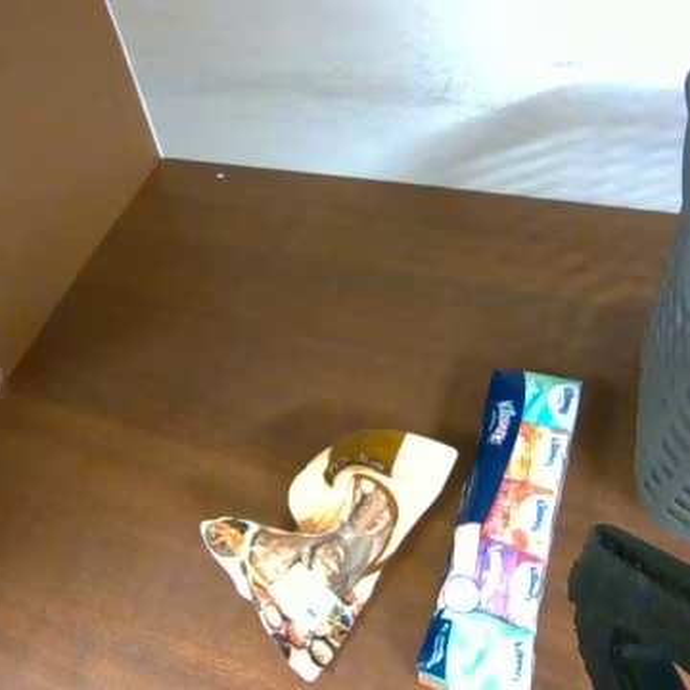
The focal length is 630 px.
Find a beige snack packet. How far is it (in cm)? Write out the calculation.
Position in the image: (365, 489)
Edges: (253, 604), (451, 465)
Span in pixels = √((451 − 253)² + (604 − 465)²) = 242 px
True span ≈ 19.6 cm
Distance from the camera = focal length × true span / span in pixels = 630 × 19.6 / 242 = 51.0 cm
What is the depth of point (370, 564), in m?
0.509
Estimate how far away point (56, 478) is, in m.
0.631
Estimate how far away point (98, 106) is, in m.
0.777
